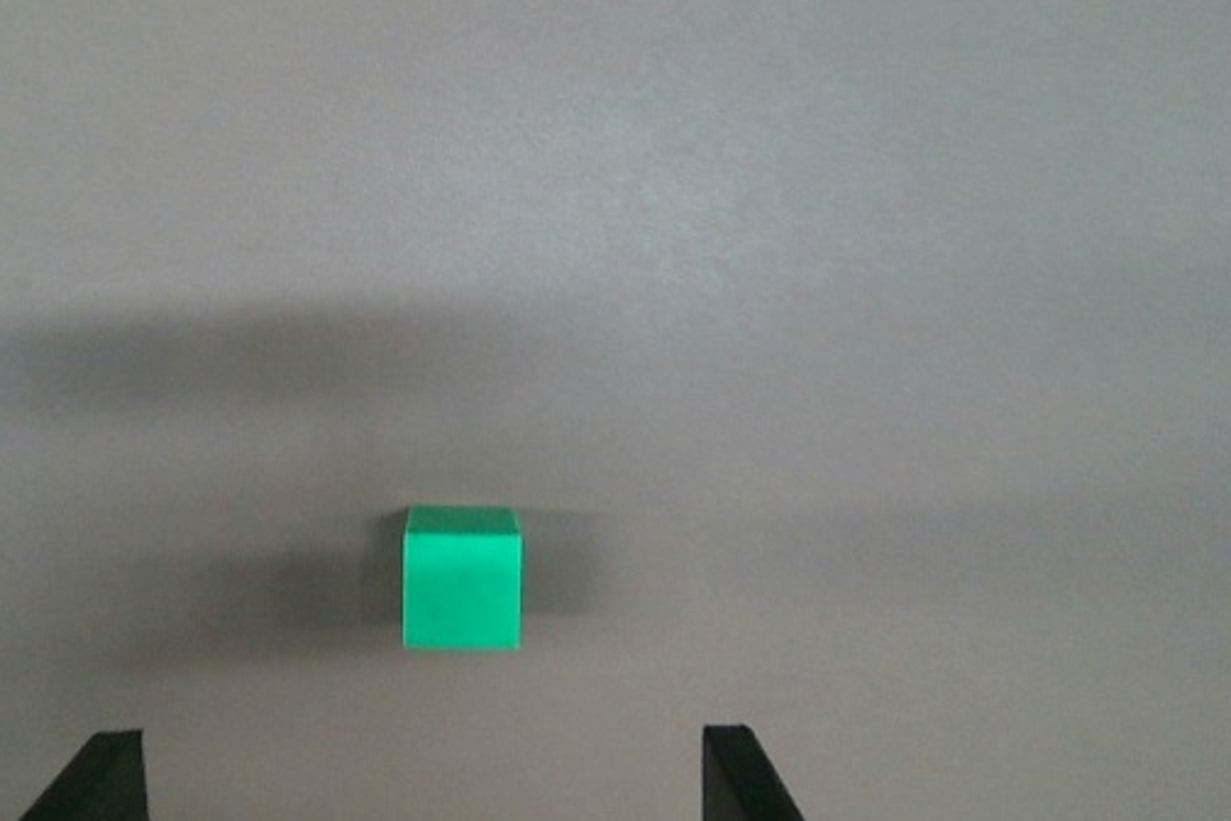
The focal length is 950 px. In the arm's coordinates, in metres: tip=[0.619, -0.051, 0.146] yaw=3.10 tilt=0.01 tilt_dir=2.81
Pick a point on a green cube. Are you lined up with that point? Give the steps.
Green cube: pixel (462, 548)
Going straight down, the gripper lands at: (444, 551)
Offset right in the picture ≈ 0.006 m
Offset up in the picture ≈ 0.000 m
Picture right, in the arm's axes = (cos(yaw), sin(yaw)) = (cos(3.10), sin(3.10)) = (-0.999, 0.042)
Picture up, in the arm's axes = (-sin(yaw), cos(yaw)) = (-0.042, -0.999)
Move = offset right × picture right + offset up × picture up = 0.006 × (-0.999, 0.042) + 0.000 × (-0.042, -0.999) = (-0.006, 0.000) m
Target = tip + move = (0.619, -0.051) + (-0.006, 0.000) = (0.613, -0.051) m
Length of the move = √((-0.006)² + 0.000²) = 0.006 m
Lined up (within 0.02 m)? 0.006 < 0.02, so yes
